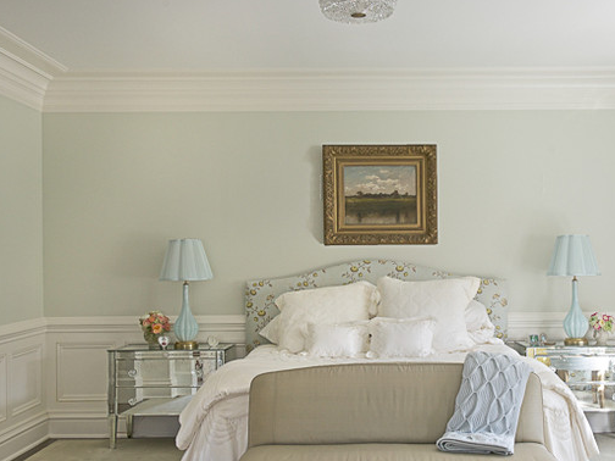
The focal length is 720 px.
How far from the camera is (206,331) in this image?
5846 millimetres

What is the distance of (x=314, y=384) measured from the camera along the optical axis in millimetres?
3518

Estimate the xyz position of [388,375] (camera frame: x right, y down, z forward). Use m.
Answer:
(0.40, 0.71, 3.50)

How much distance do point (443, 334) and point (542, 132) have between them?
1.87 metres

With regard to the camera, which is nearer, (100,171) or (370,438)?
(370,438)

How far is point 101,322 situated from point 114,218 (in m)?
0.82

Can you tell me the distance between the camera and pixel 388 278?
549 centimetres

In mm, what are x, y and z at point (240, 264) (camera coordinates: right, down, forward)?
(-512, 269, 5848)

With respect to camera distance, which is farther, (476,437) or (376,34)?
(376,34)

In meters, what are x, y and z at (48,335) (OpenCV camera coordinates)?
(-2.00, 0.83, 5.97)

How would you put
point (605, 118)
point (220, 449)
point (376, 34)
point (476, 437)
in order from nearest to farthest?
point (476, 437) → point (220, 449) → point (376, 34) → point (605, 118)

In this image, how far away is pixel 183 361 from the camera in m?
5.47

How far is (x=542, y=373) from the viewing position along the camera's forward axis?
156 inches

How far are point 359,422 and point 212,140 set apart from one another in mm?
3117

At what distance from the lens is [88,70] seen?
5794 millimetres

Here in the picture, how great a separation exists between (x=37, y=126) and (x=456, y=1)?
3.51 metres

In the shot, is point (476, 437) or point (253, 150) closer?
point (476, 437)

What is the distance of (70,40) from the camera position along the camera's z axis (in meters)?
4.98

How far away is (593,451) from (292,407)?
162 centimetres

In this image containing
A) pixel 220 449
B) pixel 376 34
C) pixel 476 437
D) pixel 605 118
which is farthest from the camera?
pixel 605 118

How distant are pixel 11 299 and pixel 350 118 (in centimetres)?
282

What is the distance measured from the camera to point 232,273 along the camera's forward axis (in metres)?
5.85

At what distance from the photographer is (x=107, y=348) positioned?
5683mm
